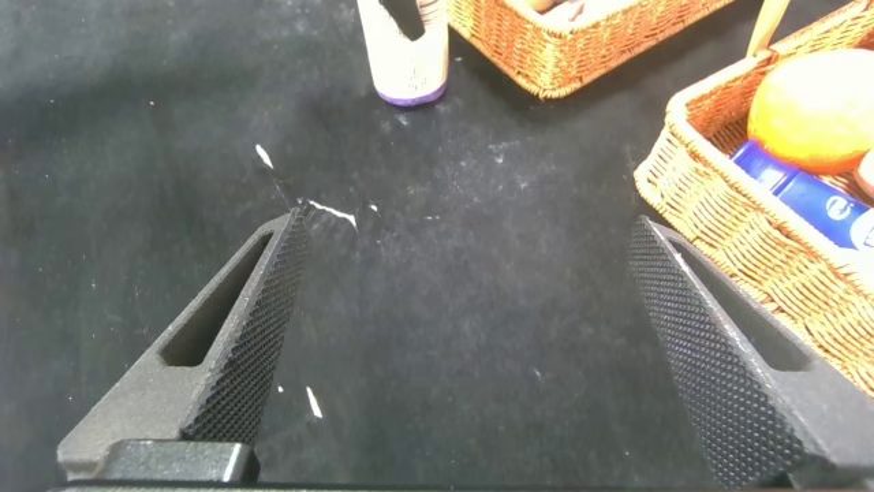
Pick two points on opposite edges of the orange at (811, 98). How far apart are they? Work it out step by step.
Physical size ~ 7.2 cm
Edges: (811, 53), (811, 171)
Size in the image = 171 - 53 = 118 px
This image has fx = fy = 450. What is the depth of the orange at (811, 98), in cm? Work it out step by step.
Depth = focal length * physical size / size in the image = 450 * 7.2 / 118 = 27.5 cm
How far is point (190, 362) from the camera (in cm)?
8.4
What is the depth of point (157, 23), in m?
0.471
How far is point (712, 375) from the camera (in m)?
0.090
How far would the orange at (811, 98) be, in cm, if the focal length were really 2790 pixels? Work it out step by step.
Depth = focal length * physical size / size in the image = 2790 * 7.2 / 118 = 170.2 cm
